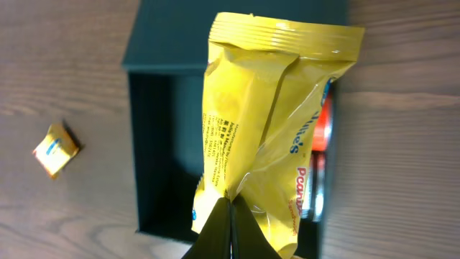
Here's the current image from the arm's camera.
[request] depth of the small wrapper
[centimeters]
[reply] 35.5 cm.
